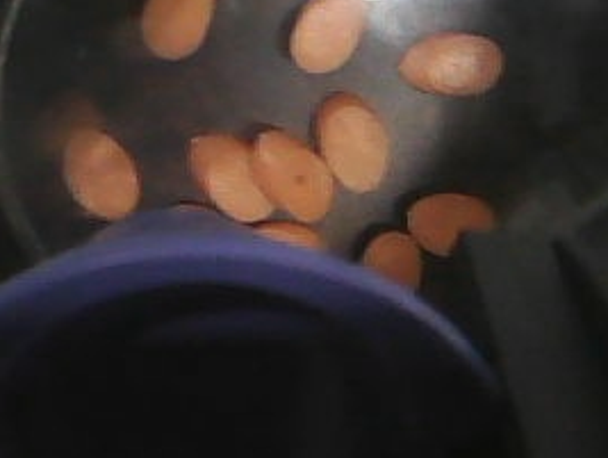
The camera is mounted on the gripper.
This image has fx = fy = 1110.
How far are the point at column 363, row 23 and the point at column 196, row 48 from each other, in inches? 1.7 inches
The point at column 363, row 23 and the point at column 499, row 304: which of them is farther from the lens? The point at column 363, row 23
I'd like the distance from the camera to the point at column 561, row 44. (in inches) 10.5 inches
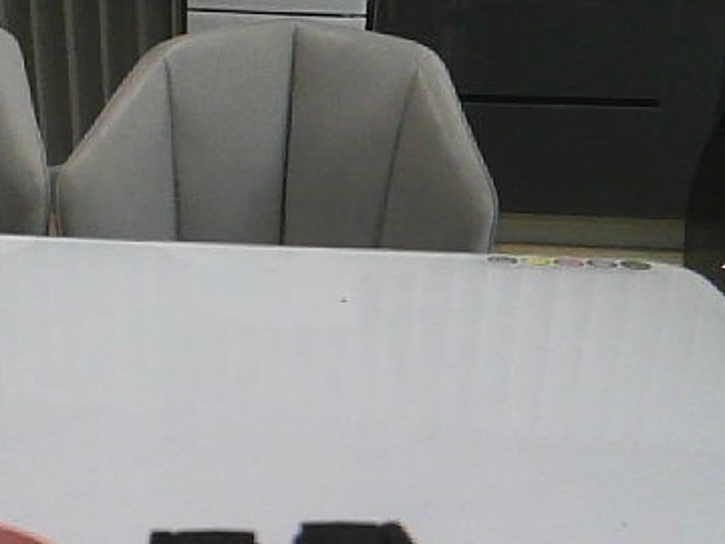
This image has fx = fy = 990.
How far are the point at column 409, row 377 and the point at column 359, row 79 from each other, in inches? 22.8 inches
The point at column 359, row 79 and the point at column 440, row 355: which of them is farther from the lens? The point at column 359, row 79
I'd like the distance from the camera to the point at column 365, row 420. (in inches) 22.6 inches
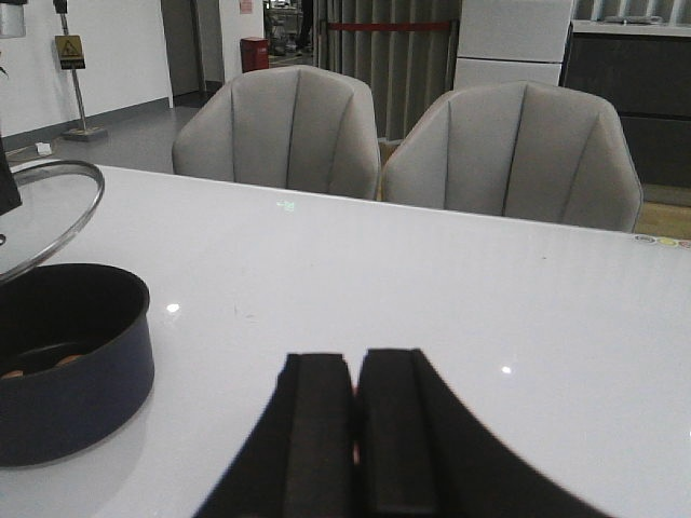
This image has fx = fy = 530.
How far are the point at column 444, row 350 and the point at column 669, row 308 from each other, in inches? 11.1 inches
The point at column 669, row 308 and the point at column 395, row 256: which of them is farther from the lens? The point at column 395, row 256
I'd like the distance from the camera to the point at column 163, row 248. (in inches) 28.6 inches
